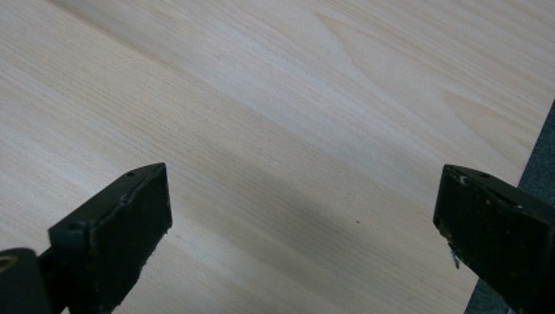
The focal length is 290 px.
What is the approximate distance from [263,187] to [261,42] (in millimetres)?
81

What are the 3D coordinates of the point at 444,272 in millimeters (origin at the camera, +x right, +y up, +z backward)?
(86, -60, -145)

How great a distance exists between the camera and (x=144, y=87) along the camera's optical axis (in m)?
0.153

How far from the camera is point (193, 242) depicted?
0.465ft

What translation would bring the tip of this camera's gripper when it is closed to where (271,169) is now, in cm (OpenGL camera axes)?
(-1.2, 0.0, -3.7)

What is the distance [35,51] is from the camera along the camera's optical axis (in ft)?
0.499

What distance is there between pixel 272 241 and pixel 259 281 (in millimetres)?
21

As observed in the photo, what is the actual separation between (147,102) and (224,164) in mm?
53

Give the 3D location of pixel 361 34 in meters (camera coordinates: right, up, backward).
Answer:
(0.049, 0.070, -0.163)

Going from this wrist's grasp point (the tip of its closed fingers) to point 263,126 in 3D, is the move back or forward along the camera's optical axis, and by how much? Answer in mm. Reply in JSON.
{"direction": "forward", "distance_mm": 40}

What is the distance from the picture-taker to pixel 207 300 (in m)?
0.138

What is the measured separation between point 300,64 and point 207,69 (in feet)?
0.169

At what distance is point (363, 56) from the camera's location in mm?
161

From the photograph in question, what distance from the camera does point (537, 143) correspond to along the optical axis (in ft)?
0.521

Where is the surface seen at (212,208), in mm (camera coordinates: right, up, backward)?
(-33, -26, -145)

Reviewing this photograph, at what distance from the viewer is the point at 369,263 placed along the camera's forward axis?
144 millimetres

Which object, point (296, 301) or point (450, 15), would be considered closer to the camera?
point (296, 301)

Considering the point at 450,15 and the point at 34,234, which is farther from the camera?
the point at 450,15

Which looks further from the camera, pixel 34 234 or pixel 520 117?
pixel 520 117

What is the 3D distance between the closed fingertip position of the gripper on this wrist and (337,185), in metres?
0.044

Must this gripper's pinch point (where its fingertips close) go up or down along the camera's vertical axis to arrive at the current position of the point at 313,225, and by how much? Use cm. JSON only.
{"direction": "down", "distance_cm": 2.9}

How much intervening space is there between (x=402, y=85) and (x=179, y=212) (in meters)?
0.139

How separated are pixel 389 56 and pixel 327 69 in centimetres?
3.7

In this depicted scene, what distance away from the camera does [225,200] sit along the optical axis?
146mm

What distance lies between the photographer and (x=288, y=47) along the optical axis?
0.525 ft
